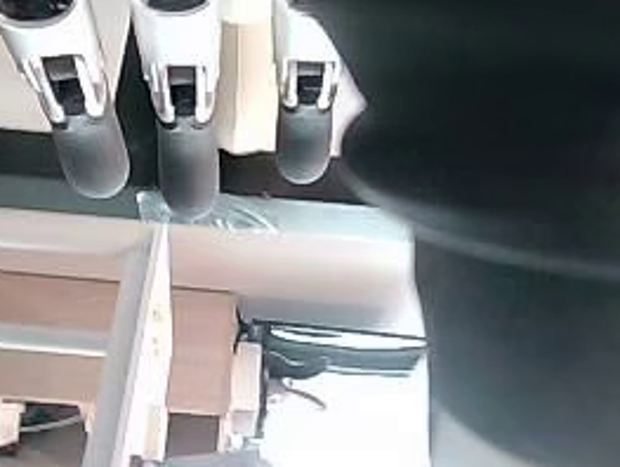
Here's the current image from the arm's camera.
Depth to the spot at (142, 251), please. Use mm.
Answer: The spot at (142, 251) is at a depth of 1140 mm.
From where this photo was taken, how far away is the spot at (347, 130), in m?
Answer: Seen from the camera, the spot at (347, 130) lies at a depth of 0.064 m.
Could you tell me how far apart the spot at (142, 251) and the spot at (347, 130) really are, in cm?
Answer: The segment joining the spot at (142, 251) and the spot at (347, 130) has a length of 111.1 cm.
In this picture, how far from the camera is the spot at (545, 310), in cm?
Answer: The range from the camera to the spot at (545, 310) is 5.3 cm.
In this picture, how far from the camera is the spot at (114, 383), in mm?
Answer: The estimated depth of the spot at (114, 383) from the camera is 1003 mm.
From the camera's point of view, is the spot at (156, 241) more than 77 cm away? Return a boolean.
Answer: true
